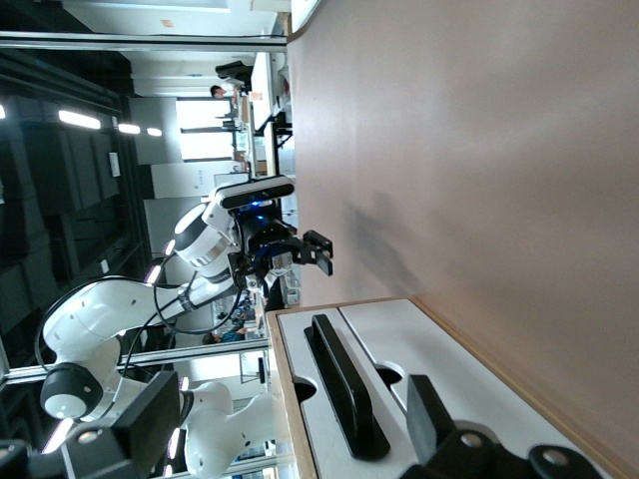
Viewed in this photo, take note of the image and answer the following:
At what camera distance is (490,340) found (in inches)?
14.86

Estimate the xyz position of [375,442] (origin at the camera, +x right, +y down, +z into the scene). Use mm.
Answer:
(38, 144, 274)

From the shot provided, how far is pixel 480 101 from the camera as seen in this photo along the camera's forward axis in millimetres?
361

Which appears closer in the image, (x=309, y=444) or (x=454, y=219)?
(x=309, y=444)

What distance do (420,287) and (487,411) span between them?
224 mm

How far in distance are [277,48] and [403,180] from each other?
106.0 cm

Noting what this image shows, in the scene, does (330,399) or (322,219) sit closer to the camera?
(330,399)

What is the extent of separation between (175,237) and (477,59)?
1.803 feet

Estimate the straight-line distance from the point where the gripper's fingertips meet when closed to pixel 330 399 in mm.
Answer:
171

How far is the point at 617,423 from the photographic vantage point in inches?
9.94

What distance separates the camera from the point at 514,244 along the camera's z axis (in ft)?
1.095

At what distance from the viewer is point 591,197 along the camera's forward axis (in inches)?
10.07

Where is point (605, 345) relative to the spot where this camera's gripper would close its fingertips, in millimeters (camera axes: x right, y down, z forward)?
(200, 10, 92)

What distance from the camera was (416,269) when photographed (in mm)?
528

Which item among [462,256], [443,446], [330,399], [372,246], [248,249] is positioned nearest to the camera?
[443,446]

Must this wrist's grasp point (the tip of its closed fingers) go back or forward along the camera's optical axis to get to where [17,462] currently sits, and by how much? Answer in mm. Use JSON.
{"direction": "back", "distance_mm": 67}

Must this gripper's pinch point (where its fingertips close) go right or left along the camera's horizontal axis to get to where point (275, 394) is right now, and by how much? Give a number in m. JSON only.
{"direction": "left", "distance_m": 0.038}

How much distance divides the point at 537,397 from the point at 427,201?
24.6 cm

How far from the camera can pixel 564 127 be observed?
271 mm

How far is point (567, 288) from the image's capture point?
0.924 feet

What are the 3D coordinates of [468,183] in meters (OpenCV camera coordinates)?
(0.149, -0.059, 0.392)

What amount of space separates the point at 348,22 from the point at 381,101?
0.742 ft

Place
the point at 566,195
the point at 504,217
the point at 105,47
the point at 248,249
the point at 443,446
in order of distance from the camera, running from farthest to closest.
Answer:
1. the point at 105,47
2. the point at 248,249
3. the point at 504,217
4. the point at 566,195
5. the point at 443,446

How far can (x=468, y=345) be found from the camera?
0.410 m

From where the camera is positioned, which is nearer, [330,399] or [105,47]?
[330,399]

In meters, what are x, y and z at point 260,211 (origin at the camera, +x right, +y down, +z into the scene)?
(-0.110, -0.053, 0.686)

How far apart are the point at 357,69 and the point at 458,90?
1.105 ft
